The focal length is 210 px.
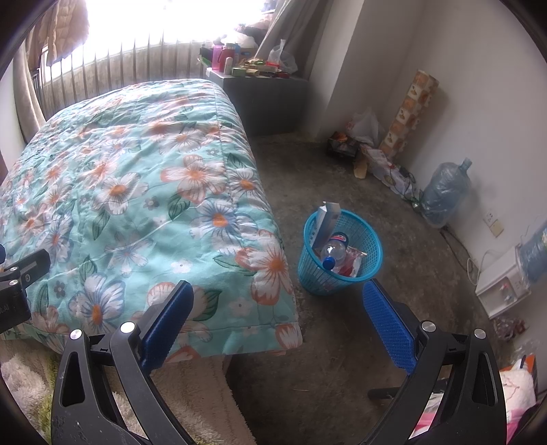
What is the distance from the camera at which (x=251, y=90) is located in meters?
0.966

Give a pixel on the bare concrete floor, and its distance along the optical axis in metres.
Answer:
(308, 342), 0.584 metres

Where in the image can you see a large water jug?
(444, 195)

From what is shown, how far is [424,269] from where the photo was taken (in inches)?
33.49

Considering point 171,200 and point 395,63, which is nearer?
point 171,200

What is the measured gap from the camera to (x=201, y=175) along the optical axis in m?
0.222

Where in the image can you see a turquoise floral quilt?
(144,205)

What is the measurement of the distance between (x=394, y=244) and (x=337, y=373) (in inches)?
25.69

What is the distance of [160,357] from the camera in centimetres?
6.6

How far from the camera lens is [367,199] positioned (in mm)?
1076

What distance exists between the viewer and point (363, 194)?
1.098 m

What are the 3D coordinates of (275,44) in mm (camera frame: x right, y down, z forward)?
(-23, -1179, 1000)

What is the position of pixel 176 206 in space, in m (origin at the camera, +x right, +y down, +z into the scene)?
(-0.102, -0.019, 0.194)

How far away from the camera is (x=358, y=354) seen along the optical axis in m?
0.574

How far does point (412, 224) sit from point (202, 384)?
48.40 inches

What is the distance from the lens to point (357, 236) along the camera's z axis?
0.672 meters

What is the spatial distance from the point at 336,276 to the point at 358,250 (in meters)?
0.198

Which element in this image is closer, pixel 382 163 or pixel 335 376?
pixel 335 376

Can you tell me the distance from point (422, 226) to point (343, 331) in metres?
0.851

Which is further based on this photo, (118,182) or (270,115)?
(270,115)

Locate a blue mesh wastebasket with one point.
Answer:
(342,270)
